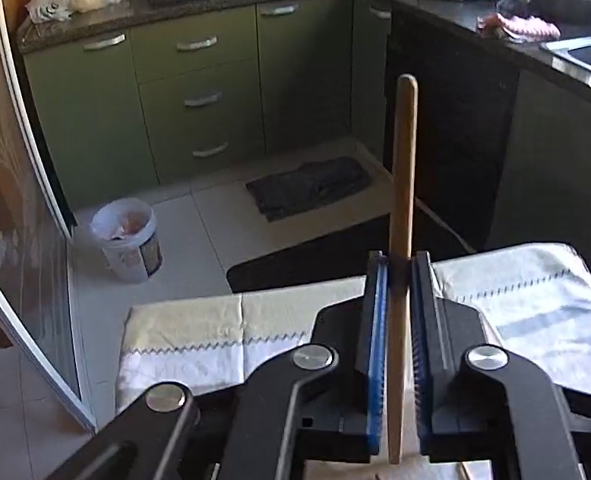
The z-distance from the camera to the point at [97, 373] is 132.4 centimeters.
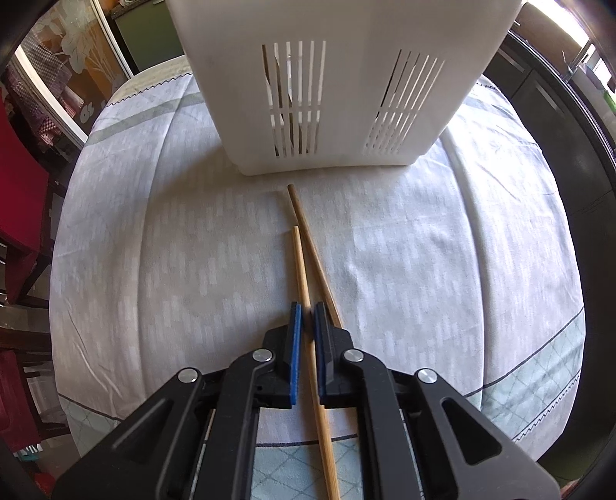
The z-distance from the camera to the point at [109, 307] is 12.6 centimeters.
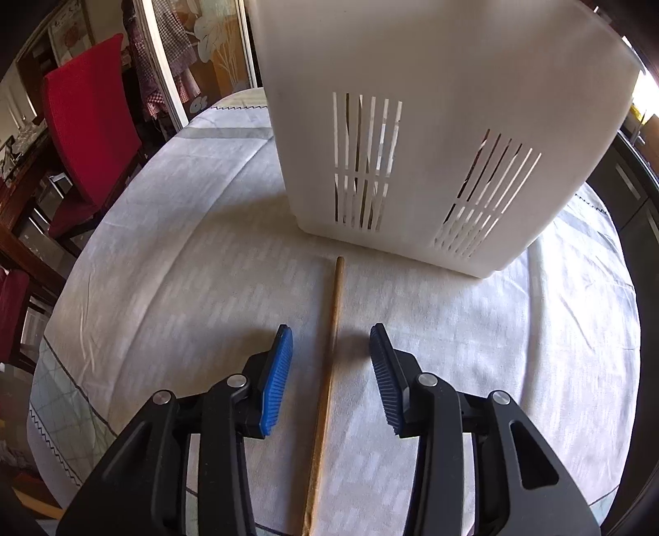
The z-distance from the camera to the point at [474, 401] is 7.0 centimeters.
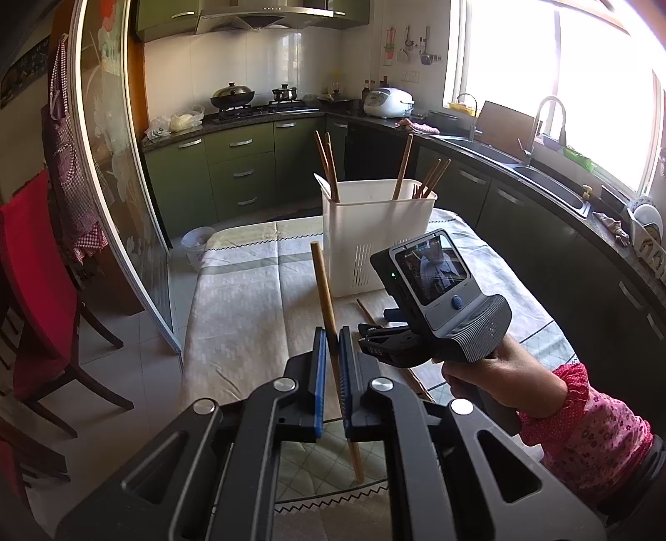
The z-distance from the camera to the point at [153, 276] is 103.6 centimeters.
